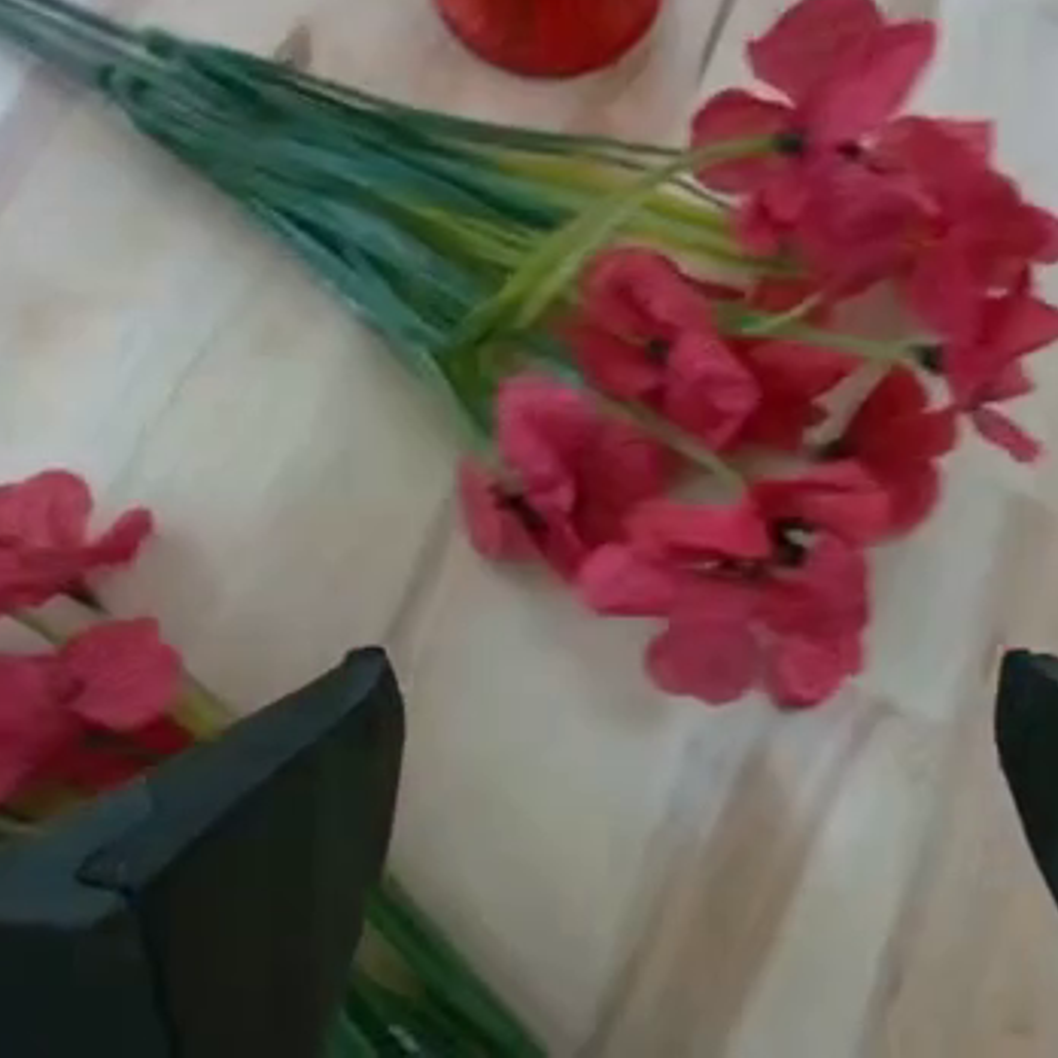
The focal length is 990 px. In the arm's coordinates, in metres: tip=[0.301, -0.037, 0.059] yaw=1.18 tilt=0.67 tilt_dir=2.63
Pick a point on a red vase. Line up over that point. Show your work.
Red vase: at (551, 19)
Spot straight below the gripper: (639, 749)
Error right in the picture ≈ -0.019 m
Error up in the picture ≈ 0.144 m
Picture right, in the arm's axes = (cos(yaw), sin(yaw)) = (cos(1.18), sin(1.18)) = (0.381, 0.925)
Picture up, in the arm's axes = (-sin(yaw), cos(yaw)) = (-0.925, 0.381)
Move = error right × picture right + error up × picture up = -0.019 × (0.381, 0.925) + 0.144 × (-0.925, 0.381) = (-0.140, 0.037) m
Target = tip + move = (0.301, -0.037) + (-0.140, 0.037) = (0.161, 0.000) m
Distance to move = √((-0.140)² + 0.037²) = 0.145 m
Lined up before the move (within 0.02 m)? 0.145 ≥ 0.02, so no
